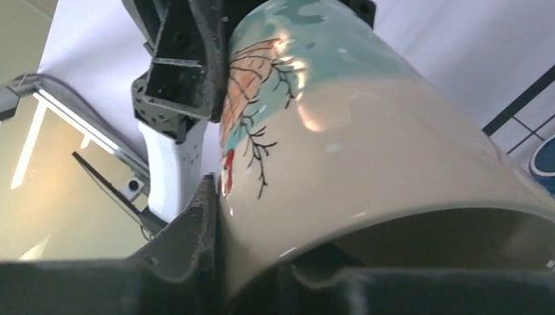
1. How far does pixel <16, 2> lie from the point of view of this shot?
I'd say 93.0 cm.
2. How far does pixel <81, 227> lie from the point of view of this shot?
I'd say 120.9 cm.
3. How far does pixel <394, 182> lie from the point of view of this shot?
I'd say 7.9 cm.
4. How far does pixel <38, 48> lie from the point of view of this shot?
I'd say 96.5 cm.
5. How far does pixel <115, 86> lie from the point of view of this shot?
I'd say 79.5 cm.
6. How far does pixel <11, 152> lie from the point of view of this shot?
I'd say 115.0 cm.
